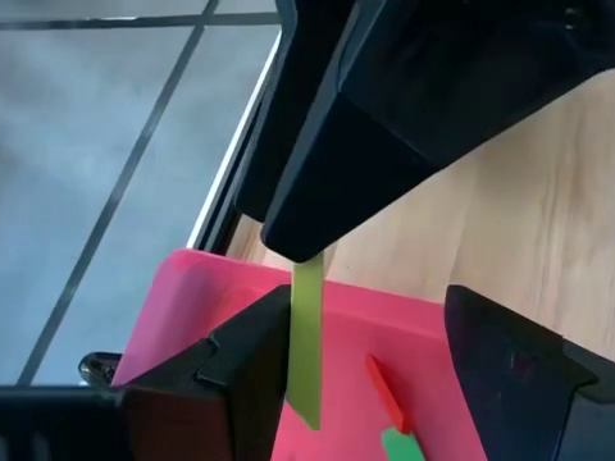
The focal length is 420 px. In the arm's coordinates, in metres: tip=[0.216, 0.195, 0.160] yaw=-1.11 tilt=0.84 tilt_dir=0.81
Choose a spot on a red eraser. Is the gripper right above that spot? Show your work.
Red eraser: pixel (388, 395)
Going straight down, the gripper lands at: (457, 371)
Gap right in the picture ≈ -0.041 m
Gap up in the picture ≈ -0.013 m
Picture right, in the arm's axes = (cos(yaw), sin(yaw)) = (cos(-1.11), sin(-1.11)) = (0.445, -0.896)
Picture up, in the arm's axes = (-sin(yaw), cos(yaw)) = (0.896, 0.445)
Move = gap right × picture right + gap up × picture up = -0.041 × (0.445, -0.896) + (-0.013) × (0.896, 0.445) = (-0.030, 0.031) m
New position = tip + move = (0.216, 0.195) + (-0.030, 0.031) = (0.186, 0.226) m
Length of the move = √((-0.030)² + 0.031²) = 0.043 m
Lined up (within 0.02 m)? 0.043 ≥ 0.02, so no
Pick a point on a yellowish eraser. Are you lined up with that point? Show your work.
Yellowish eraser: pixel (308, 339)
Going straight down, the gripper lands at: (457, 371)
Gap right in the picture ≈ -0.012 m
Gap up in the picture ≈ -0.011 m, ignoring height (the point only appears above the landing spot because of the viewpoint)
Picture right, in the arm's axes = (cos(yaw), sin(yaw)) = (cos(-1.11), sin(-1.11)) = (0.445, -0.896)
Picture up, in the arm's axes = (-sin(yaw), cos(yaw)) = (0.896, 0.445)
Move = gap right × picture right + gap up × picture up = -0.012 × (0.445, -0.896) + (-0.011) × (0.896, 0.445) = (-0.015, 0.006) m
New position = tip + move = (0.216, 0.195) + (-0.015, 0.006) = (0.201, 0.201) m
Length of the move = √((-0.015)² + 0.006²) = 0.016 m
Lined up (within 0.02 m)? 0.016 < 0.02, so yes
